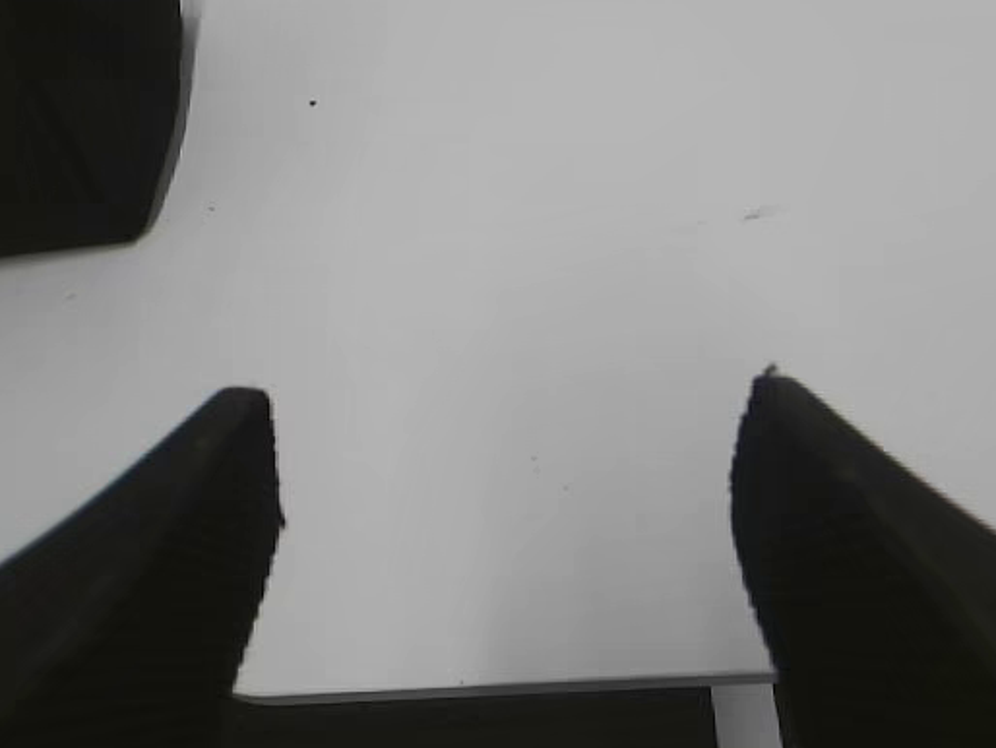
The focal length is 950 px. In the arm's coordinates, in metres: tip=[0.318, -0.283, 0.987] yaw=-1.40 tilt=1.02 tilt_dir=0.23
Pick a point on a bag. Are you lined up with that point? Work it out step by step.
Bag: pixel (18, 43)
Going straight down, the gripper lands at: (559, 733)
Error right in the picture ≈ -0.186 m
Error up in the picture ≈ 0.219 m
Picture right, in the arm's axes = (cos(yaw), sin(yaw)) = (cos(-1.40), sin(-1.40)) = (0.170, -0.985)
Picture up, in the arm's axes = (-sin(yaw), cos(yaw)) = (0.985, 0.170)
Move = error right * picture right + error up * picture up = -0.186 * (0.170, -0.985) + 0.219 * (0.985, 0.170) = (0.184, 0.220) m
New position = tip + move = (0.318, -0.283) + (0.184, 0.220) = (0.502, -0.063) m
Length of the move = sqrt(0.184^2 + 0.220^2) = 0.287 m
Lined up (within 0.02 m)? 0.287 >= 0.02, so no
